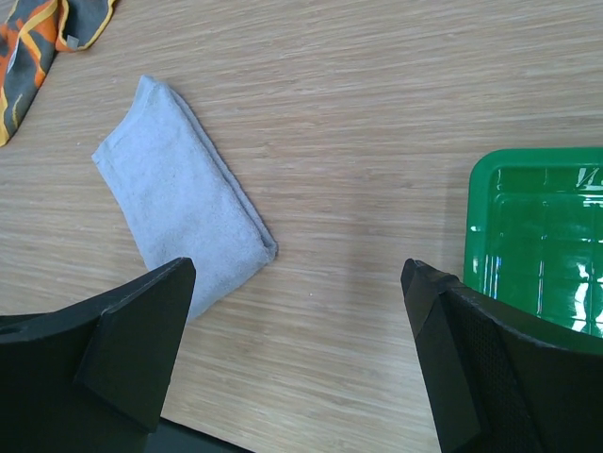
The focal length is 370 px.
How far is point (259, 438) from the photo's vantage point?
1.074 feet

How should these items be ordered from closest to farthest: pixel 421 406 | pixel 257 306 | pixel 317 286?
pixel 421 406, pixel 317 286, pixel 257 306

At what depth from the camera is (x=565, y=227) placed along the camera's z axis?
9.74 inches

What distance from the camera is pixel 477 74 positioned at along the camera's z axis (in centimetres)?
28.6

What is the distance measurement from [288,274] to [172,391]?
0.581 ft

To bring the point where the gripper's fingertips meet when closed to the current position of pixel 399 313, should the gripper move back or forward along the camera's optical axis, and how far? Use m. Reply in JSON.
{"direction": "forward", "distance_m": 0.140}

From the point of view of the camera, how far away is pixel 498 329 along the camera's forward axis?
0.080 m

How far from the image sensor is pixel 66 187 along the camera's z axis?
48.4 cm

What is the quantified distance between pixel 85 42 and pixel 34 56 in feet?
0.319

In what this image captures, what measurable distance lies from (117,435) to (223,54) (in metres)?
0.389

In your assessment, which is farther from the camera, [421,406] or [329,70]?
[329,70]

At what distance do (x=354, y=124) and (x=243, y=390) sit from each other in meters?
0.262

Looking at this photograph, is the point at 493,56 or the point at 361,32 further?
the point at 361,32

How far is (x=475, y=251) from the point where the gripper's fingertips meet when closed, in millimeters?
127

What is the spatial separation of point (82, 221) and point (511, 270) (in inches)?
18.65

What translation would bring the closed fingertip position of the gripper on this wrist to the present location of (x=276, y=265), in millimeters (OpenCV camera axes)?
(-21, 18, 191)

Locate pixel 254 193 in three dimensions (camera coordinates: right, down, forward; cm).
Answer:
(-4.7, -3.1, 35.9)

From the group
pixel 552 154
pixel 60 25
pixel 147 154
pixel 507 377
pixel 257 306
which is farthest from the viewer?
pixel 60 25

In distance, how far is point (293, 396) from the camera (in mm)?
318

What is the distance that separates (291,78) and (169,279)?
286mm

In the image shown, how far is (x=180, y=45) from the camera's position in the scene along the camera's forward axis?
427mm

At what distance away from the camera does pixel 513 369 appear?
0.241 feet

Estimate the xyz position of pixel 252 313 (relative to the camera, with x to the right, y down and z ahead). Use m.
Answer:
(-0.047, 0.082, 0.345)

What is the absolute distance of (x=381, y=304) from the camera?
296 mm

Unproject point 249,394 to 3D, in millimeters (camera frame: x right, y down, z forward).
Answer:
(-49, 154, 337)

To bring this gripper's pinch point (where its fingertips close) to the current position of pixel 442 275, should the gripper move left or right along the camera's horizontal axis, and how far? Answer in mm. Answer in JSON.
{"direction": "right", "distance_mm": 50}
